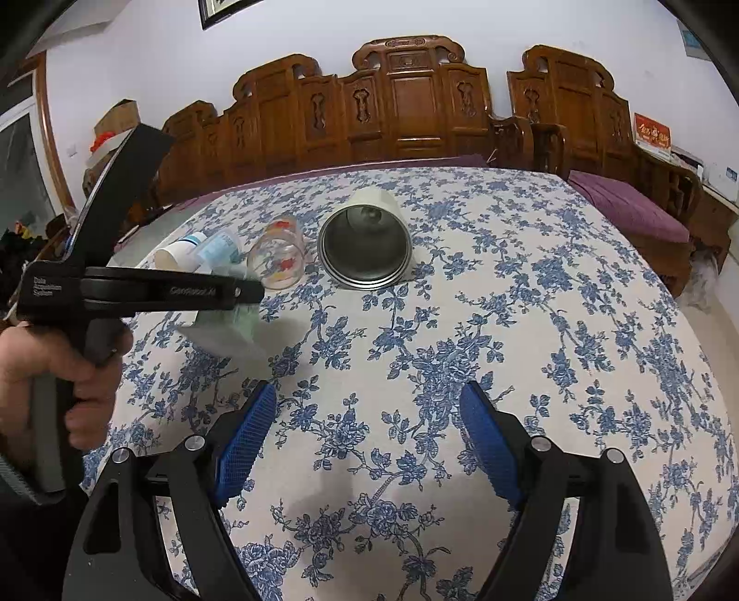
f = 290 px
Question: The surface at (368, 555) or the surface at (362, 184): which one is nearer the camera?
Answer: The surface at (368, 555), it seems.

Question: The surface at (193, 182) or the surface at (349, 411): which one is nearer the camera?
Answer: The surface at (349, 411), it seems.

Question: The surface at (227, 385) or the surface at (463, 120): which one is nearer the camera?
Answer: The surface at (227, 385), it seems.

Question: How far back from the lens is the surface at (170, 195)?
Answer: Around 1529mm.

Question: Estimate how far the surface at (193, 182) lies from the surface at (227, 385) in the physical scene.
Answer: Roughly 1822mm in a straight line.

